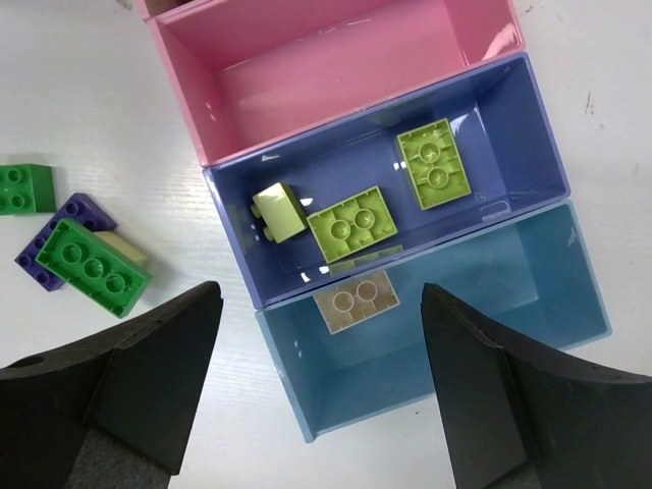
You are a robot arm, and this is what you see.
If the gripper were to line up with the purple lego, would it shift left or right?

Left

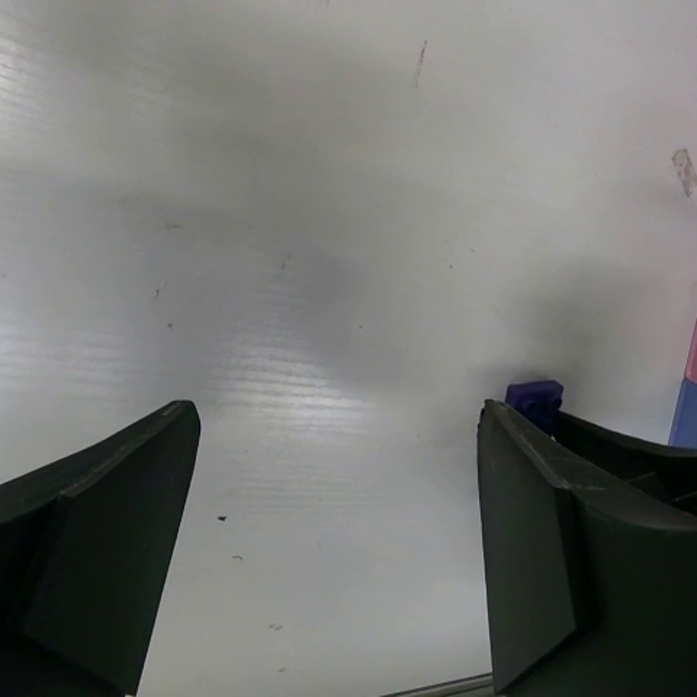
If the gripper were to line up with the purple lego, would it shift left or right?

Right

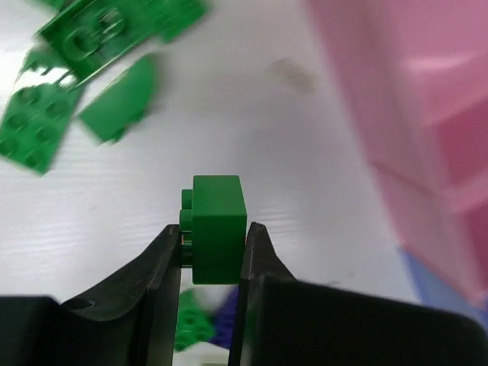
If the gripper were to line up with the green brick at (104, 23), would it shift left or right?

Left

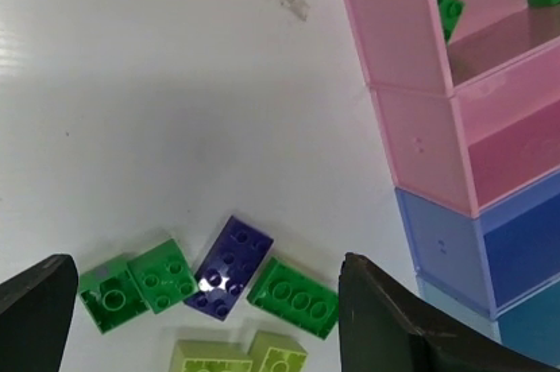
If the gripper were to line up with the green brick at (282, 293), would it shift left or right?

Right

